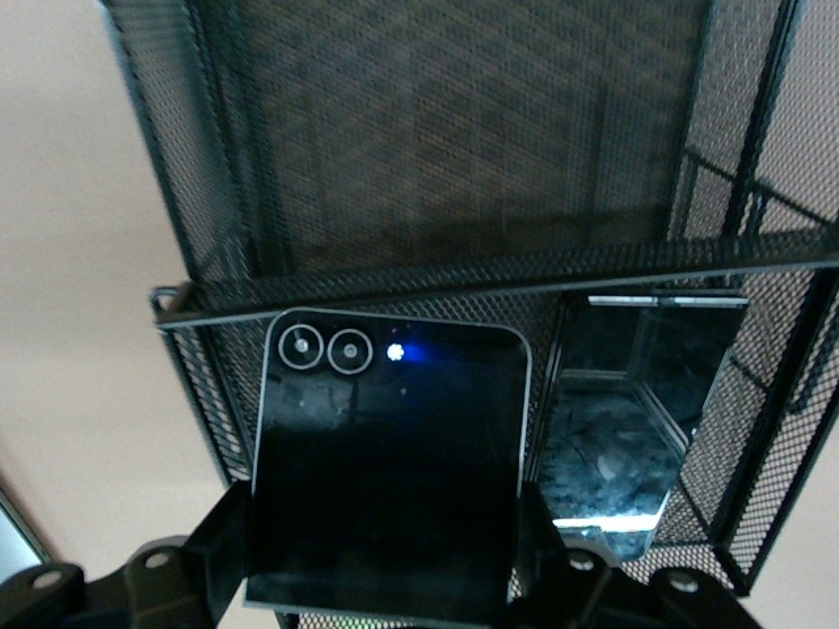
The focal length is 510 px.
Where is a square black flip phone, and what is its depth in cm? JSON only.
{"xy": [391, 444], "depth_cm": 14.0}
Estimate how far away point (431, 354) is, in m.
0.139
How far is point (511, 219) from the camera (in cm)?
30.8
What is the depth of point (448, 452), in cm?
13.9
